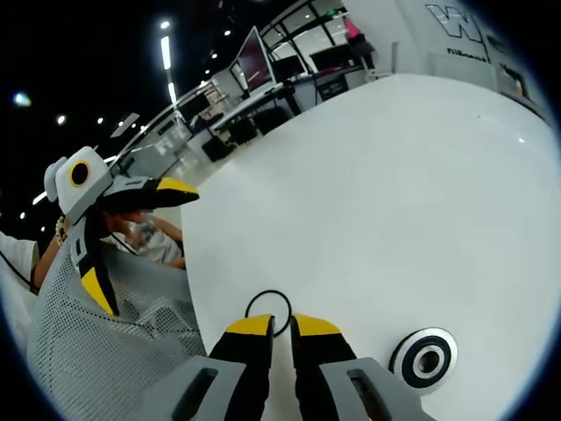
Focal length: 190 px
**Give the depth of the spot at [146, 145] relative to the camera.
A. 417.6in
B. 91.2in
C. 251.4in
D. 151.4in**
D

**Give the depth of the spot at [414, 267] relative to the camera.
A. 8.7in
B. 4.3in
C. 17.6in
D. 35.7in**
B

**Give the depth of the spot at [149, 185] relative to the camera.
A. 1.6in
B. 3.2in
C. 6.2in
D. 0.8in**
C

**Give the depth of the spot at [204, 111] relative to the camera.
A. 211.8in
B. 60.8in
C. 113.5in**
C

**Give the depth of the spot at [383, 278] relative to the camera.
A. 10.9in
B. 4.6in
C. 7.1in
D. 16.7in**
B

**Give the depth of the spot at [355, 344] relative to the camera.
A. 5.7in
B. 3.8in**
B

